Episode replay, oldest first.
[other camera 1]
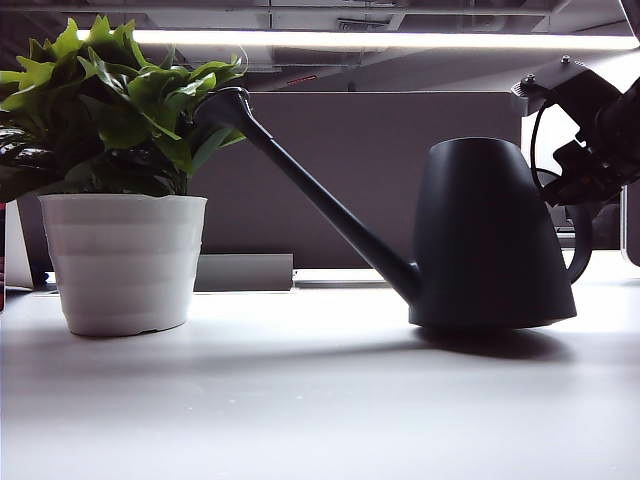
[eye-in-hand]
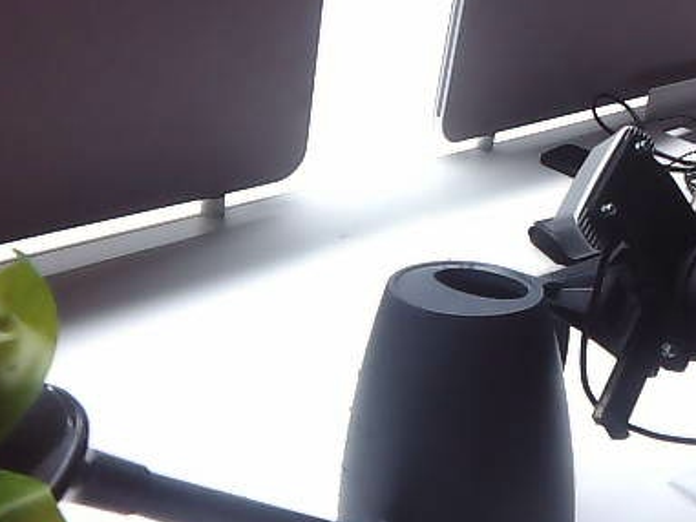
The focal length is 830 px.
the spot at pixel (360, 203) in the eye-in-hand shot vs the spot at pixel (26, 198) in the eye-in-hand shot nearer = spot at pixel (26, 198) in the eye-in-hand shot
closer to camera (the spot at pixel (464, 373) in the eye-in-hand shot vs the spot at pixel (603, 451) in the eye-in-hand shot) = spot at pixel (464, 373) in the eye-in-hand shot
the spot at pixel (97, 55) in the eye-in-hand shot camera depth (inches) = 25.9
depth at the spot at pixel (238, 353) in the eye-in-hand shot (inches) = 25.3
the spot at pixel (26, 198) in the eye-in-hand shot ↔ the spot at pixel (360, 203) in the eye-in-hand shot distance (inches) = 13.0
